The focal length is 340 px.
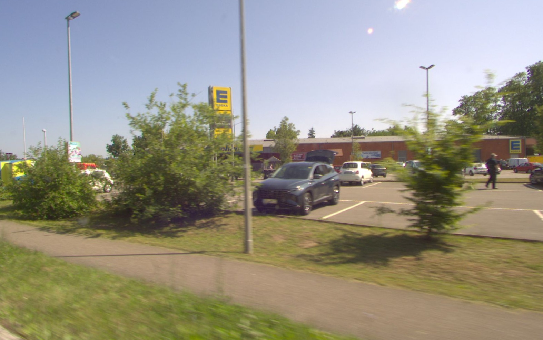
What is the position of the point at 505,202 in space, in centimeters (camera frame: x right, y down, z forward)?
(888, 120, 1335)

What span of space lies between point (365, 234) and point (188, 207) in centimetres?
583

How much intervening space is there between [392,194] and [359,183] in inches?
209

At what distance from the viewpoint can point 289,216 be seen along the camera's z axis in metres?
10.9

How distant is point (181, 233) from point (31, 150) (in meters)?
8.48

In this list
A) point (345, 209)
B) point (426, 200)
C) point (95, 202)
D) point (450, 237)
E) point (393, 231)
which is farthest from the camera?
point (95, 202)

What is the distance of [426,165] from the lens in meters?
7.33

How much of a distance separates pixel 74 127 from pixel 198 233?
9.23 m

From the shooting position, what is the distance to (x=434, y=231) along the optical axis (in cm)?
721

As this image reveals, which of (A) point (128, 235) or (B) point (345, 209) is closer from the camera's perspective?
(A) point (128, 235)

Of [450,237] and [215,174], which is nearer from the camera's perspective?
[450,237]

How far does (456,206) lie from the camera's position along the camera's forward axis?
708 centimetres

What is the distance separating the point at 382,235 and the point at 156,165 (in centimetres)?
688

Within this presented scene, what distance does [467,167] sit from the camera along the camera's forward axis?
22.3 feet

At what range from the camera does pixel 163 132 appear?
10.5m

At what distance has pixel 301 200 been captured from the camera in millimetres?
10547

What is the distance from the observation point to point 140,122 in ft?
32.0

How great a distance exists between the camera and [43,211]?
1178cm

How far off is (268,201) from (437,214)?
506 cm

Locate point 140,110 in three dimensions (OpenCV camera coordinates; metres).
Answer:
(-4.48, -1.95, 11.38)

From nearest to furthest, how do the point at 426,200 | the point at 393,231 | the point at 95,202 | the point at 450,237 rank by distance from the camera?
the point at 426,200 → the point at 450,237 → the point at 393,231 → the point at 95,202

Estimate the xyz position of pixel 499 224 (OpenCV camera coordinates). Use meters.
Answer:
(6.06, 1.39, 9.38)

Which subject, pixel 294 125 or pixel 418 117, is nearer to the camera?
pixel 418 117
